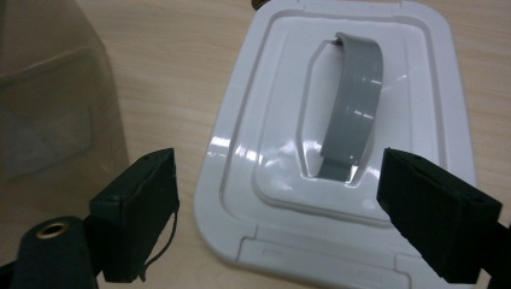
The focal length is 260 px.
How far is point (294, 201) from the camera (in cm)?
17.2
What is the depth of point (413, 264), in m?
0.15
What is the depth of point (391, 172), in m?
0.09
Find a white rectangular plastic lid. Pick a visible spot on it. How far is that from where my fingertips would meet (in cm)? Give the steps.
Where the fingertips would meet: pixel (275, 159), depth: about 11.2 cm
White rectangular plastic lid: pixel (259, 145), depth: about 19.4 cm
Ahead = object depth - fingertip depth = 19.4 - 11.2 = 8.2 cm
Right of the fingertips: about -0.5 cm
Down from the fingertips: about -0.6 cm
Distance = sqrt(ahead^2 + right^2 + down^2) = sqrt(8.2^2 + (-0.5)^2 + (-0.6)^2) = 8.2 cm
